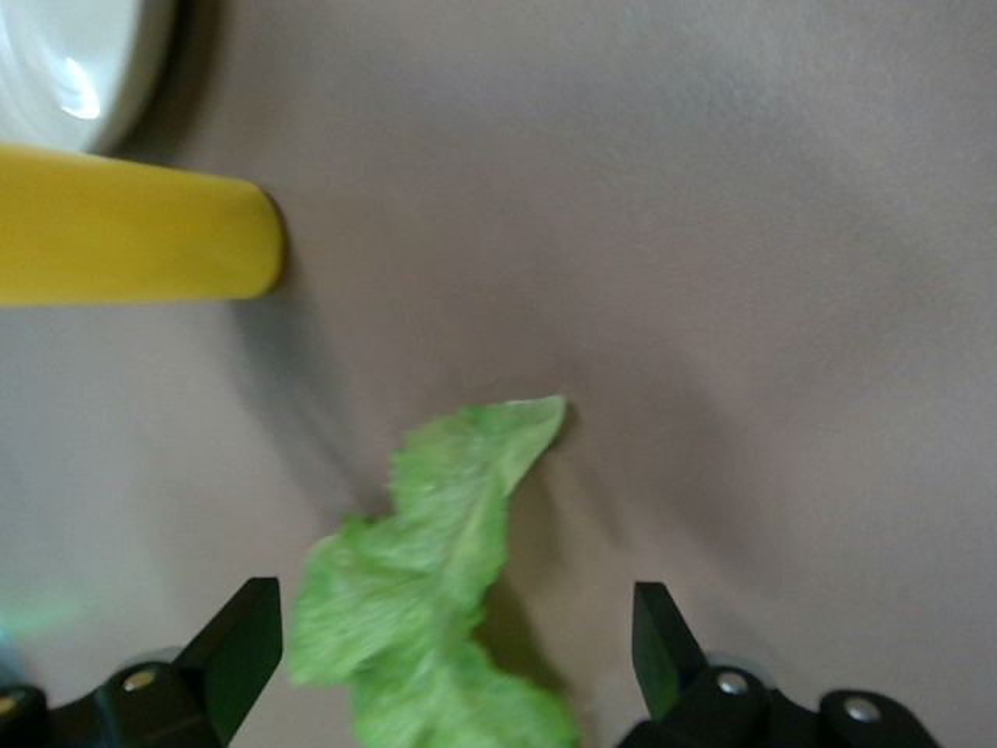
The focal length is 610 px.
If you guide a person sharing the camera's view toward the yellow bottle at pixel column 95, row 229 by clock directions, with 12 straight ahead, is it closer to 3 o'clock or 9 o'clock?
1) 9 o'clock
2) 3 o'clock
1)
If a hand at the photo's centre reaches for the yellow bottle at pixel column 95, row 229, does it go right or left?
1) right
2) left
2)
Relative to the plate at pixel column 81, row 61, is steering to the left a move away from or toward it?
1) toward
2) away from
1)
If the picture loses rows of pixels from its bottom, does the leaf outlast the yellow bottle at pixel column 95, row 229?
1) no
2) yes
1)
